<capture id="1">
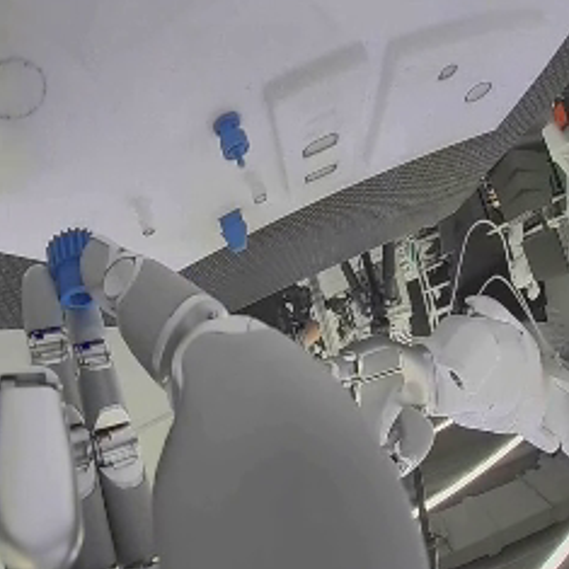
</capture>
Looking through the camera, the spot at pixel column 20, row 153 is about 105mm away.
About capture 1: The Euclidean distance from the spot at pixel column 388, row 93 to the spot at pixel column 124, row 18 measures 155mm.
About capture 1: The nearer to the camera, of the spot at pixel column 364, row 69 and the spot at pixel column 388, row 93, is the spot at pixel column 364, row 69.
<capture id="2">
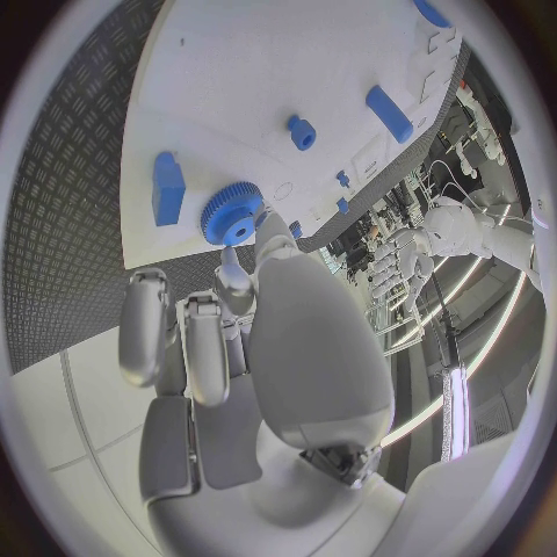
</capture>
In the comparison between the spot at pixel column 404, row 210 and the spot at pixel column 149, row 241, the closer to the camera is the spot at pixel column 149, row 241.
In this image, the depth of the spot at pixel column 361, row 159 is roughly 182mm.
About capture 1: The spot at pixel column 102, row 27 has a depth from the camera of 86mm.
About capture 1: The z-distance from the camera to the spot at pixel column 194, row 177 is 199mm.
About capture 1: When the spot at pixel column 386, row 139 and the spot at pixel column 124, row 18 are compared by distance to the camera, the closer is the spot at pixel column 124, row 18.
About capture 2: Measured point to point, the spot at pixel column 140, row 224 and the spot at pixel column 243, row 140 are 81mm apart.
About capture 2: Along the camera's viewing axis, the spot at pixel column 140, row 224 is 82mm out.
